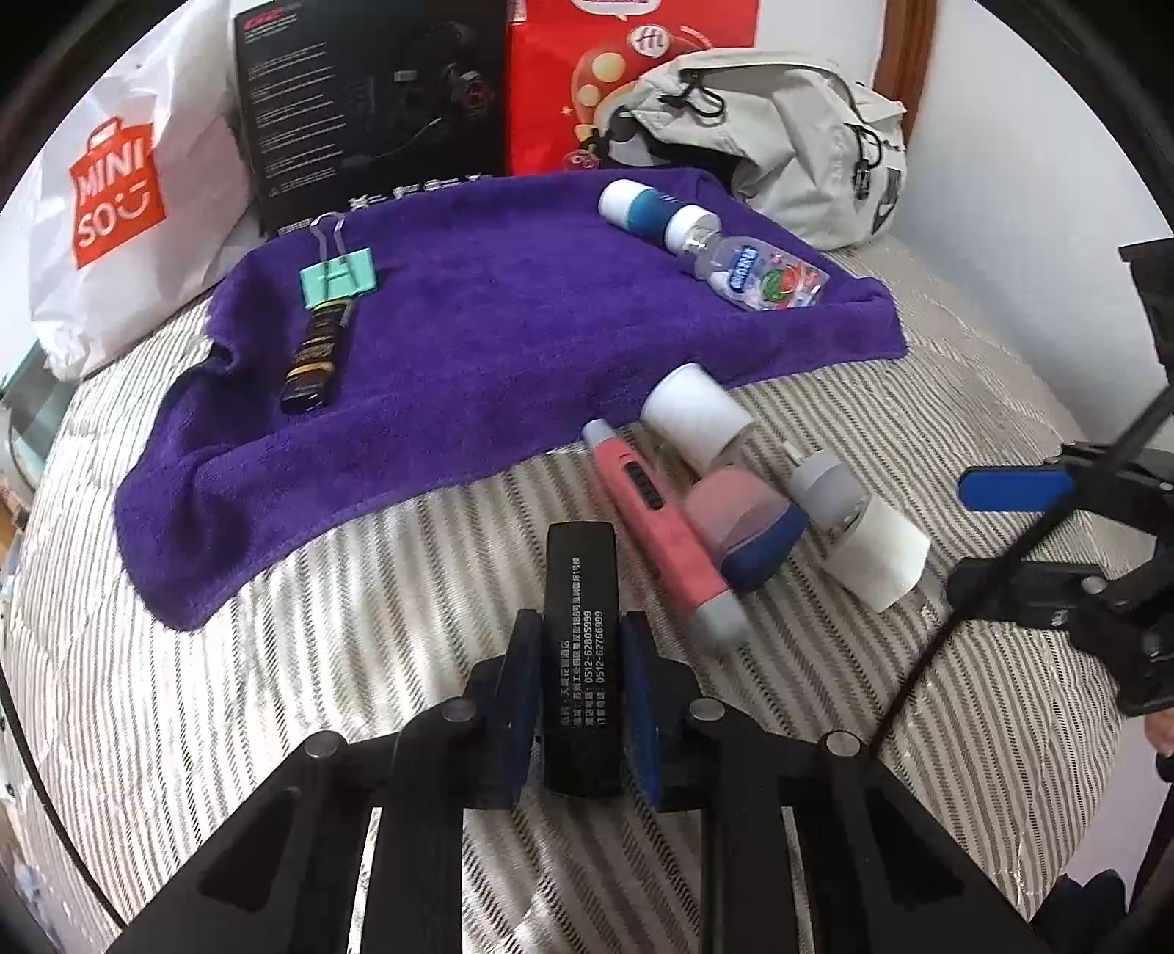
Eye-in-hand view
Suppose the picture is rotated 270 degrees counterclockwise. Is the teal binder clip then in the bottom or top half?
A: top
B: bottom
=> A
With the gripper at the image centre, which of its sides is less likely to bump the teal binder clip, right or left?
A: left
B: right
=> B
